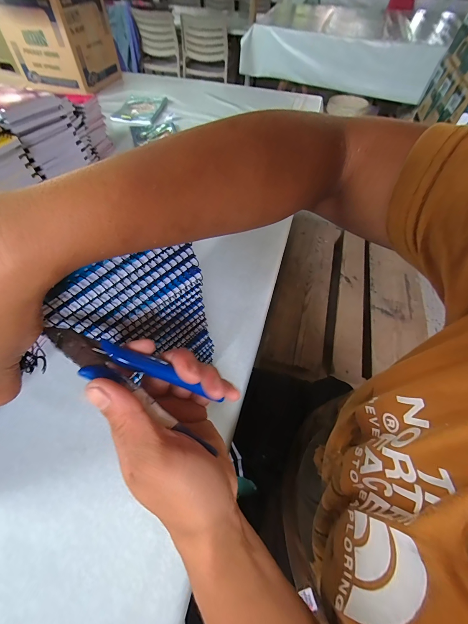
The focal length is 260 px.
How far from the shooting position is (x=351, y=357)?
1143 millimetres

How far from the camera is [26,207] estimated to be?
9.7 cm

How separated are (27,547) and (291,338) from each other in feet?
3.42

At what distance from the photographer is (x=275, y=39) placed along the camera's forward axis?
1.97 metres

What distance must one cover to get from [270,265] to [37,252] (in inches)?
17.71

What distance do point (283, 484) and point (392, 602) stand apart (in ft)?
0.89

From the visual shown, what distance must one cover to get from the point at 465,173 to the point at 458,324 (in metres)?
0.11

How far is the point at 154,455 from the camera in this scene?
0.13m

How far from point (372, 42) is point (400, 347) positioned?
2.32 meters

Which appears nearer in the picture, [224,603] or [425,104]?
[224,603]

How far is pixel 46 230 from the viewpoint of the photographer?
0.10 m

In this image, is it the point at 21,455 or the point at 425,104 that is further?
the point at 425,104

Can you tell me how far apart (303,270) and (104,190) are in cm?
135.3

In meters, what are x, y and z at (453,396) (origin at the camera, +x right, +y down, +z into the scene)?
(0.152, 0.059, 0.190)

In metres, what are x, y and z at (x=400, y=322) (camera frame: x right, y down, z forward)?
(0.737, 0.048, 1.198)

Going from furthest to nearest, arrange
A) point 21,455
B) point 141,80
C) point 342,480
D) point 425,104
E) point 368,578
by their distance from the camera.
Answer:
point 425,104 → point 141,80 → point 21,455 → point 342,480 → point 368,578

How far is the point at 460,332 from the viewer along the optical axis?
19.7cm

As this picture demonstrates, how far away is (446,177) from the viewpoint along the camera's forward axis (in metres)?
0.15

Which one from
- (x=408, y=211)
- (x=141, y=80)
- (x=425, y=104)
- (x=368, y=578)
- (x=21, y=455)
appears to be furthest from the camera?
(x=425, y=104)

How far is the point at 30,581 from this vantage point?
27.4cm

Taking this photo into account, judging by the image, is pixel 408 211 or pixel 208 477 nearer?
pixel 208 477

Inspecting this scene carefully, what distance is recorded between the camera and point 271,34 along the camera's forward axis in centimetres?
191.9

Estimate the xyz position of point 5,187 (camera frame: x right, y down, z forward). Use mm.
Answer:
(-274, -149, 300)
